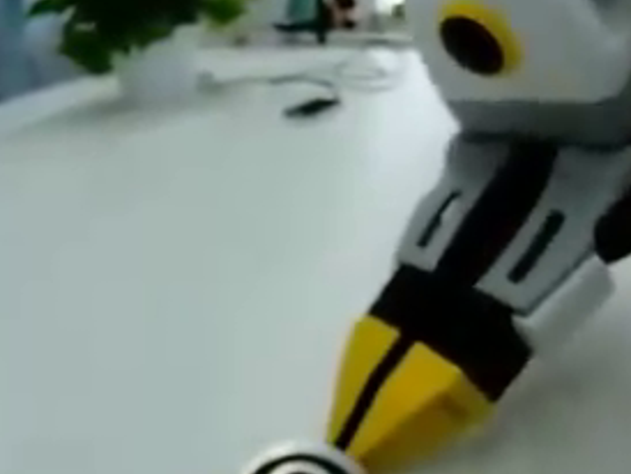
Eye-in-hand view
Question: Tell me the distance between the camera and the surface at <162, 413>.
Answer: 17 centimetres

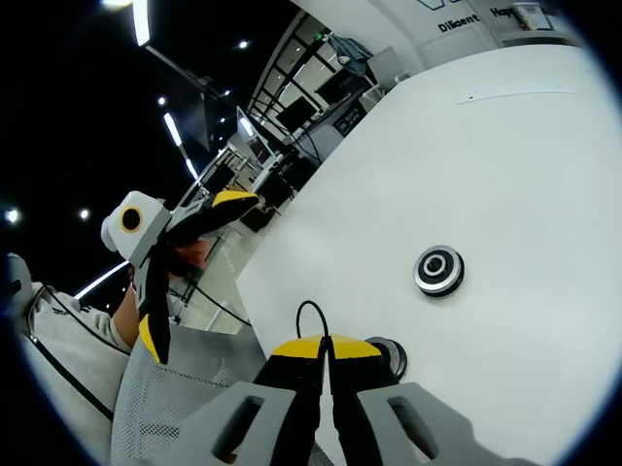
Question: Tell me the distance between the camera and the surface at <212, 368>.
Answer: 21 centimetres

